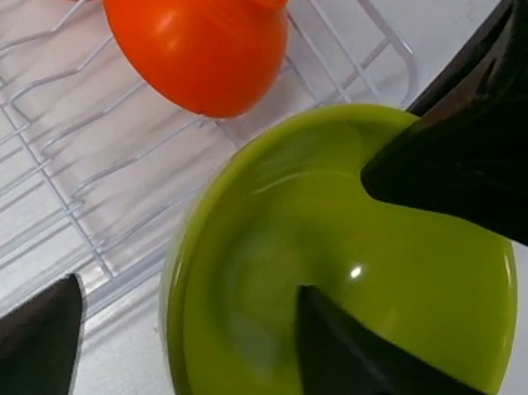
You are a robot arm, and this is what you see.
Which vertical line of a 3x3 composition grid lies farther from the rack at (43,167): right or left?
right

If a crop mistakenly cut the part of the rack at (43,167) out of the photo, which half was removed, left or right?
left

